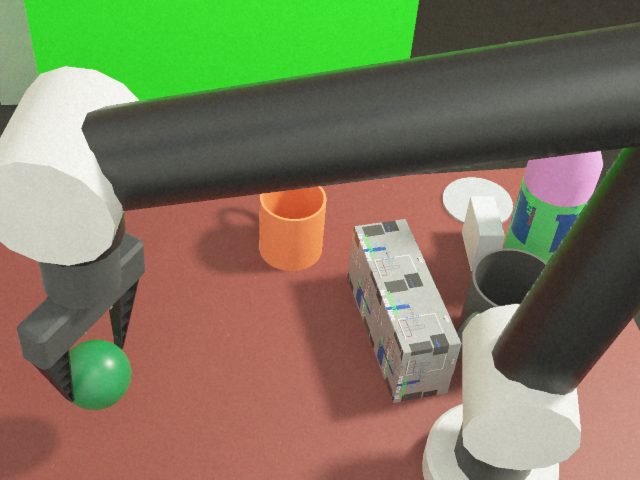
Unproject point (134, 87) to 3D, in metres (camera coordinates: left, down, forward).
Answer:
(0.444, -0.365, 2.218)

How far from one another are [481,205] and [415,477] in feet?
1.144

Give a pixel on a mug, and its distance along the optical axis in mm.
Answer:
(292, 235), 1057 mm

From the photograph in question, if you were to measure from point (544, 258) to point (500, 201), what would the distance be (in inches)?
6.81

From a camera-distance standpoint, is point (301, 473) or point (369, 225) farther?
point (369, 225)

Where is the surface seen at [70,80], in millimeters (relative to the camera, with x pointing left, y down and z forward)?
(181, -115, 670)

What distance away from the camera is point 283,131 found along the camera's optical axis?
600 millimetres

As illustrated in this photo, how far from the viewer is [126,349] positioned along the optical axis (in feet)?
3.304

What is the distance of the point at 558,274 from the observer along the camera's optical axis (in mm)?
694

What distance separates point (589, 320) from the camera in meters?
0.691

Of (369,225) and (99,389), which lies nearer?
(99,389)

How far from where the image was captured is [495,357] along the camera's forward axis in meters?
0.785

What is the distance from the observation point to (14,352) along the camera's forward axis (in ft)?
3.267

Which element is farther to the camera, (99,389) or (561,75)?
(99,389)

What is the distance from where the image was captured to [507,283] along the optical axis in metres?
1.035

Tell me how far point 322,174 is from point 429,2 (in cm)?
269.7

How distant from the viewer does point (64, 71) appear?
67.7cm

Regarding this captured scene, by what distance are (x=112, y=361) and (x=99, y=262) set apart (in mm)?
166
